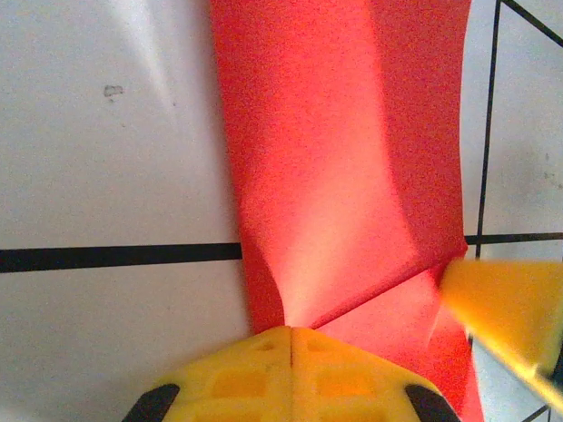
camera range to point (347, 303) ... 4.1 inches
point (123, 382) z-depth ... 2.8 inches
measured depth of point (262, 53) ... 3.3 inches
distance from camera to point (501, 125) ... 6.1 inches
depth at point (250, 335) ... 3.5 inches
estimated depth of point (390, 161) ... 4.3 inches
true distance point (123, 382) to point (209, 202) ... 1.6 inches
point (209, 202) distance from viewpoint ... 3.2 inches
